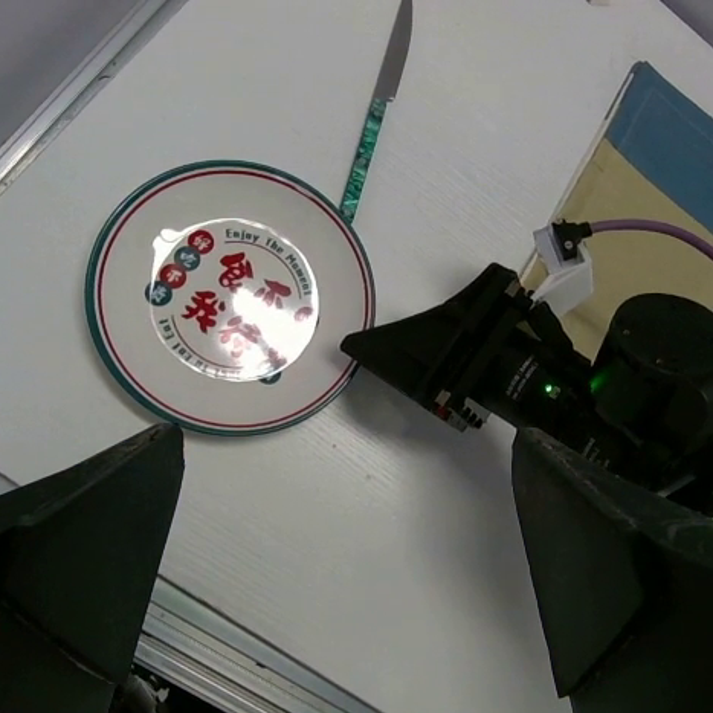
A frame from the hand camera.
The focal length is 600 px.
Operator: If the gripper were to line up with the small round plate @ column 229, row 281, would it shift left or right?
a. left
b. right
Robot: a.
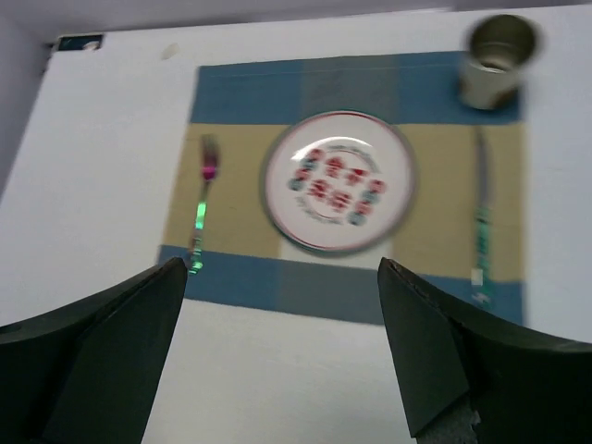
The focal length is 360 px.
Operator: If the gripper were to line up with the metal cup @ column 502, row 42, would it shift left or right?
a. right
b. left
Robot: a.
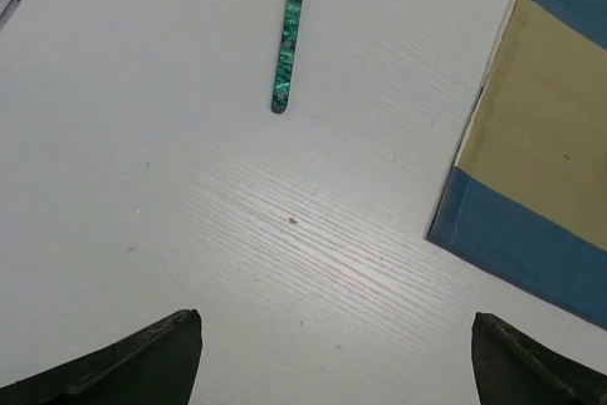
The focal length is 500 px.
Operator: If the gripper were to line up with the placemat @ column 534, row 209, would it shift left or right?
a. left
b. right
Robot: b.
